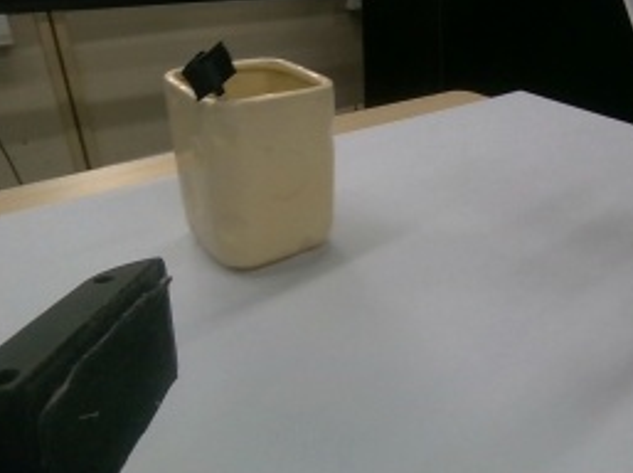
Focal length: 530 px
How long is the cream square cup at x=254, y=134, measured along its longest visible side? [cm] Estimated 13 cm.
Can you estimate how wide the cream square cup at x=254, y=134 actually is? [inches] My estimate is 4 in.
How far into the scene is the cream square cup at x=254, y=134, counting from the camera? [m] 0.28 m or so.
